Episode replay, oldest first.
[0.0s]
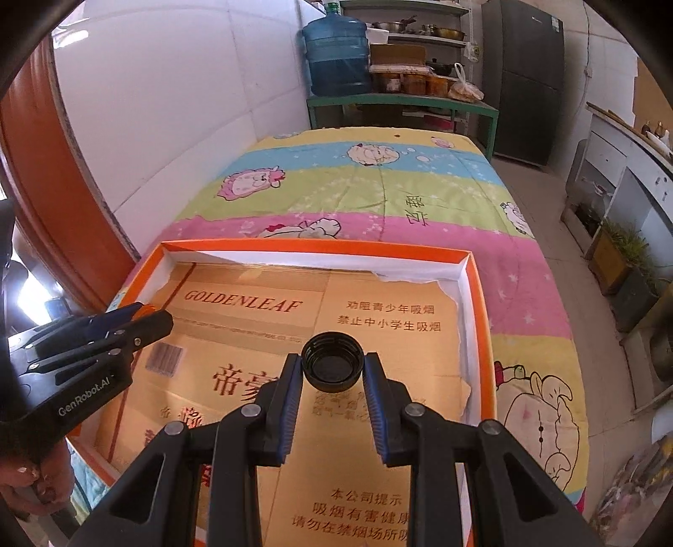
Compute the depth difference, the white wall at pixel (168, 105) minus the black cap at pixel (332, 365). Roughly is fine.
14 centimetres.

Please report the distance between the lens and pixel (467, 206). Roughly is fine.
27 centimetres.

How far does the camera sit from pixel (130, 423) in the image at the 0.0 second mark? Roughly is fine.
14 centimetres.

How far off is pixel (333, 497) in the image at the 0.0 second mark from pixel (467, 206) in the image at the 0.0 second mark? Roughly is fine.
32 centimetres.

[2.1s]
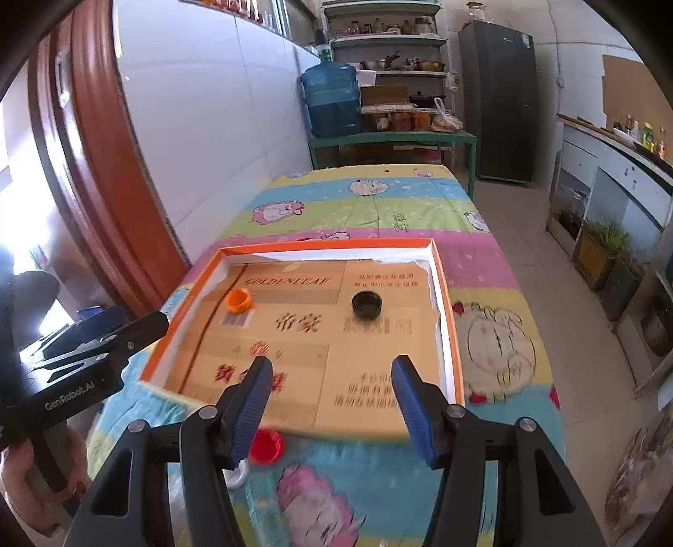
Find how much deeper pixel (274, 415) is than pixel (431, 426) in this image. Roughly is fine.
13 centimetres.

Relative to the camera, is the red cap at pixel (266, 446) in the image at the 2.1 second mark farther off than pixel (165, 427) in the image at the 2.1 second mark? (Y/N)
Y.

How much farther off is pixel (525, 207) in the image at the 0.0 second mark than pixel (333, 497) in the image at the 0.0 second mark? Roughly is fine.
101 centimetres.

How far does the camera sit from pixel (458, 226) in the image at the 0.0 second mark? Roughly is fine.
25 centimetres.

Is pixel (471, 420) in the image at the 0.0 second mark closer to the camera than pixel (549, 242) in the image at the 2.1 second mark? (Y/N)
Y.

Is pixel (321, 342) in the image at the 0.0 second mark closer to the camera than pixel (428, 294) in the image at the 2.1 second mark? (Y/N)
Y.

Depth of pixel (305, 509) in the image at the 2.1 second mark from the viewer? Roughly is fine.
14 centimetres.

